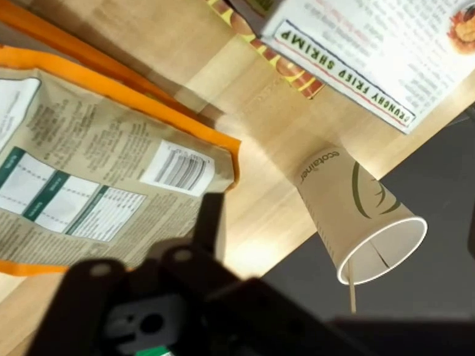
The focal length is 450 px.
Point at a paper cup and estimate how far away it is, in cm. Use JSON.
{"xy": [349, 198], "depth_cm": 38.9}
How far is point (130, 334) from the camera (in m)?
0.110
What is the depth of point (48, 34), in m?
0.240
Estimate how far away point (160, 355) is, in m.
0.516
